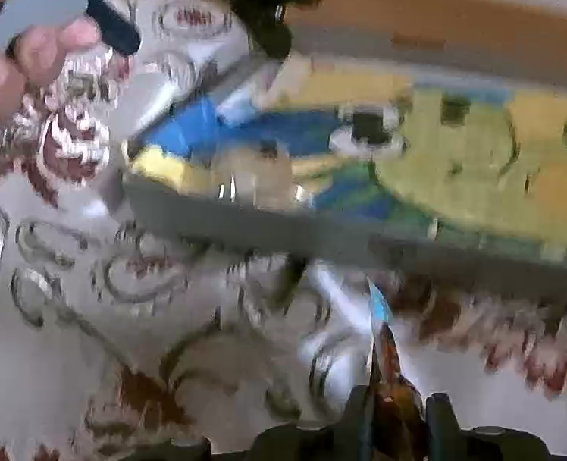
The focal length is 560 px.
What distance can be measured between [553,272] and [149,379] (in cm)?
19.9

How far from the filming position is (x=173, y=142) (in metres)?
0.370

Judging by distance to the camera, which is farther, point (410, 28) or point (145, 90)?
point (410, 28)

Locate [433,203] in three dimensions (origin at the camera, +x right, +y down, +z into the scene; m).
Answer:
(0.092, -0.017, 0.342)

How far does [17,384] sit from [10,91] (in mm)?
169

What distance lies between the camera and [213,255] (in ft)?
1.081

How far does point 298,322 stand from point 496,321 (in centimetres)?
8.8

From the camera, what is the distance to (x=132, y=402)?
0.264 metres

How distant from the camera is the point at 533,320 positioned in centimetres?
24.5

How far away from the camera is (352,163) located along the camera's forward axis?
1.271 feet

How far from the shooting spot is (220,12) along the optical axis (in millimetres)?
497

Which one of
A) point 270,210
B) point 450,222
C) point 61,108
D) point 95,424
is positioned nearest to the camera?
point 95,424

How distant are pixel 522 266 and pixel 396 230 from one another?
64 millimetres

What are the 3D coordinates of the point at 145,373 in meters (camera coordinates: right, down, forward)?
(-0.066, 0.065, 0.257)

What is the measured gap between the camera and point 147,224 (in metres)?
0.342

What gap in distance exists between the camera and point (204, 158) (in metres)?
0.368

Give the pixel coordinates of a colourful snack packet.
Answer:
[394,398]

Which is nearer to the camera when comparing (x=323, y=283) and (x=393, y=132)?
(x=323, y=283)
